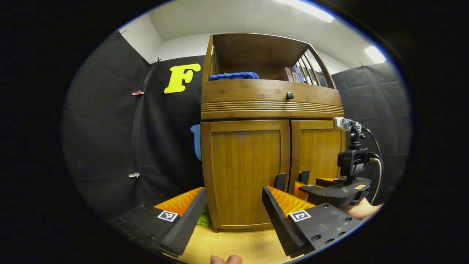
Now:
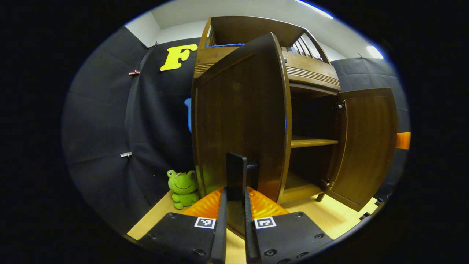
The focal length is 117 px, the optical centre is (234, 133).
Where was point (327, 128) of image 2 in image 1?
hidden
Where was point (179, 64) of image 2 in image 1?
[183, 87]
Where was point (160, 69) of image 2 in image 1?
[164, 91]
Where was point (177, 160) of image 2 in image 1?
[184, 182]
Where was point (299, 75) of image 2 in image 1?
[305, 110]
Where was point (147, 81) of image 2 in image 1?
[152, 103]
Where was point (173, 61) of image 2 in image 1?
[177, 83]
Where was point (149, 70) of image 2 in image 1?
[153, 91]
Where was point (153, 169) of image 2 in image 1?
[161, 189]
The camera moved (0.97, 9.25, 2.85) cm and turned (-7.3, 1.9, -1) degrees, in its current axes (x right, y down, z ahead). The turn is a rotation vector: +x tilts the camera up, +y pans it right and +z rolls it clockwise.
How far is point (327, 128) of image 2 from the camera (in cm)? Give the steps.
Same point in image 1: hidden, so can't triangulate
Depth ≈ 41.4 cm
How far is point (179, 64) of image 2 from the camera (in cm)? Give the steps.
Same point in image 1: (183, 87)
Lens distortion: too large to triangulate
Depth ≈ 68.3 cm
